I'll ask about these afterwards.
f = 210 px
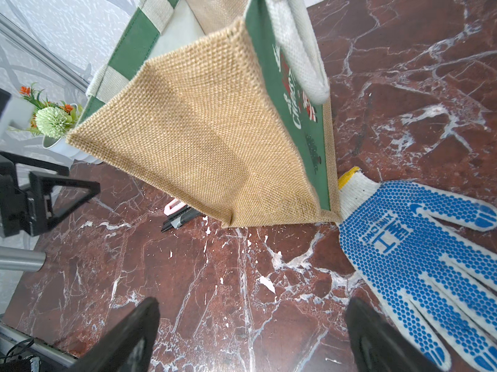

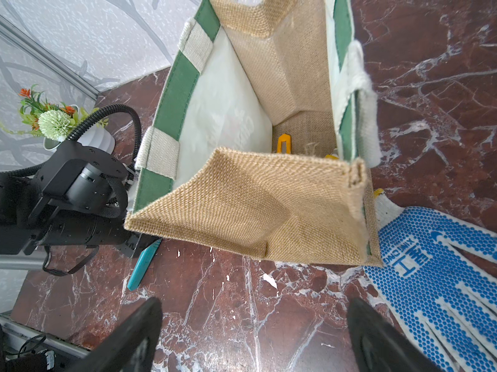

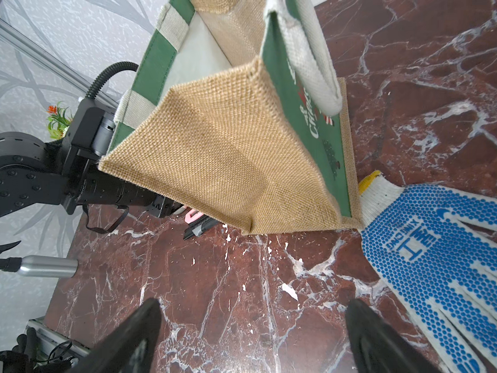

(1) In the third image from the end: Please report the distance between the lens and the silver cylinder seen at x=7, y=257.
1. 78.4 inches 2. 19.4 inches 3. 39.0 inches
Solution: 2.
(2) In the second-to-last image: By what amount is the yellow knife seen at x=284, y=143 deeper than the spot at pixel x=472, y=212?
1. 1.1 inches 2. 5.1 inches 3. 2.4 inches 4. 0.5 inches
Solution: 2.
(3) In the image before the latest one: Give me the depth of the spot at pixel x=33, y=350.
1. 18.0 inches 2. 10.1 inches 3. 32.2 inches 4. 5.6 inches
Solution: 1.
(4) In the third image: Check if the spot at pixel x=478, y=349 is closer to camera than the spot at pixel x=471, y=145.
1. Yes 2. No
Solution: 1.
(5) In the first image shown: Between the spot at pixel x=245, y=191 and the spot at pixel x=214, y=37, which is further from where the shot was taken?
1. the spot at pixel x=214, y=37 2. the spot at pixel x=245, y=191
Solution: 2.
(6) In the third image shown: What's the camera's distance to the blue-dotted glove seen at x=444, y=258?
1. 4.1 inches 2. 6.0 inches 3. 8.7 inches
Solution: 3.
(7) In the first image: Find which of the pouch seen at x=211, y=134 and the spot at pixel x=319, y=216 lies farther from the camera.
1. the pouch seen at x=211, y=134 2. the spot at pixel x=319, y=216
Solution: 2.
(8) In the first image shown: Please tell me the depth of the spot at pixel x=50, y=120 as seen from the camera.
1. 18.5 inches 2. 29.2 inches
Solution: 1.
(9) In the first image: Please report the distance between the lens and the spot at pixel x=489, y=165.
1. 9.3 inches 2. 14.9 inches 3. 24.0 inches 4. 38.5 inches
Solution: 1.
